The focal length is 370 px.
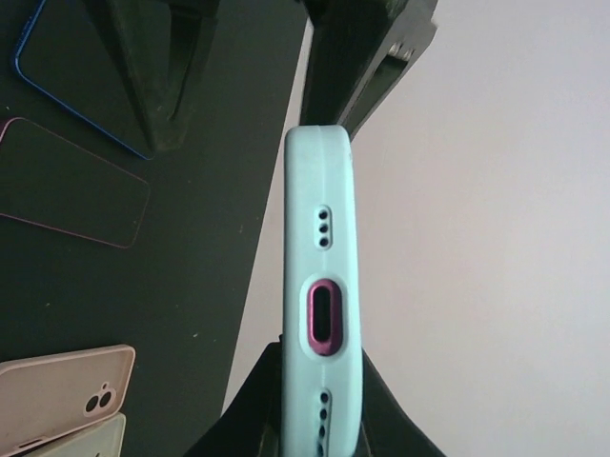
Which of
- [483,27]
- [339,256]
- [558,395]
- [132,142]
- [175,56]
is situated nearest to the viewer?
[339,256]

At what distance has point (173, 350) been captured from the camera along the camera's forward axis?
19.59 inches

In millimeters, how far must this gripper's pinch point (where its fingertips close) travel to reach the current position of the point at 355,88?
75

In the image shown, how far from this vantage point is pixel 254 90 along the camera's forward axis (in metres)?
0.56

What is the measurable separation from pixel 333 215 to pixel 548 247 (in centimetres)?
59.0

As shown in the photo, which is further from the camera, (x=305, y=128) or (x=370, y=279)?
(x=370, y=279)

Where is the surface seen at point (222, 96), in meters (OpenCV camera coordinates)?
(-0.104, -0.176, 0.492)

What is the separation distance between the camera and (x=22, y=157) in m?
0.27

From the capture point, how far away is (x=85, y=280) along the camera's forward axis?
13.58 inches

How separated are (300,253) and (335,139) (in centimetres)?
2.3

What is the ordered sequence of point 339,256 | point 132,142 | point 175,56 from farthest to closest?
1. point 132,142
2. point 175,56
3. point 339,256

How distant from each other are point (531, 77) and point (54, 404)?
0.74 meters

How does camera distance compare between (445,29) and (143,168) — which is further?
(445,29)

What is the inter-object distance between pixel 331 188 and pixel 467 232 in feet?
1.87

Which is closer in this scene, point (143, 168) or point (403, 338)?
point (143, 168)

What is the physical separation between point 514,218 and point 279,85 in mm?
432

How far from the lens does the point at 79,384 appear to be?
0.36 metres

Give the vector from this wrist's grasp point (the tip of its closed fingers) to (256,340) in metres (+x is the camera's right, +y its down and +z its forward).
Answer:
(-0.083, 0.167, 0.577)

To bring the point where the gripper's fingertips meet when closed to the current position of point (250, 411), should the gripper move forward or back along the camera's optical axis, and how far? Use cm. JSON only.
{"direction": "back", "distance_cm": 3.4}

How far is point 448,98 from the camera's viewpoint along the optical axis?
0.61 m

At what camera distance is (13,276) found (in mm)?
284

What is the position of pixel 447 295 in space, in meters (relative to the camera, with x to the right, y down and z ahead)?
(0.227, 0.102, 0.576)

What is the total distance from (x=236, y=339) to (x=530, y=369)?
46.6cm

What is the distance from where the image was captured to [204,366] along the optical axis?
57.9 centimetres

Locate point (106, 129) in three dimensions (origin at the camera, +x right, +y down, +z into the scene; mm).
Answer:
(-174, -89, 331)

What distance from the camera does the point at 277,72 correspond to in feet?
2.04

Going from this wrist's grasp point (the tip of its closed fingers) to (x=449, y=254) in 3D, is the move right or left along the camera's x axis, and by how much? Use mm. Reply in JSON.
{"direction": "right", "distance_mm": 229}
